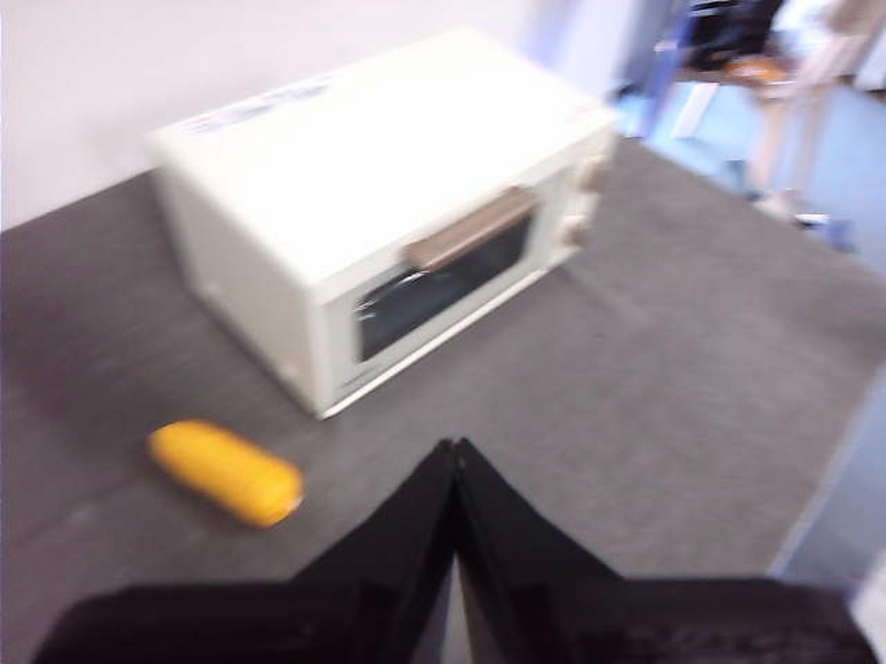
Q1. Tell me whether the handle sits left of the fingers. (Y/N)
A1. Y

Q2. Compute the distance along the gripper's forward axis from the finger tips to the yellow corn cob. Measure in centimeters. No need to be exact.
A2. 33 centimetres

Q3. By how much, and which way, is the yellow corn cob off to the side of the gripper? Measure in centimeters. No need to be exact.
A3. left 20 centimetres

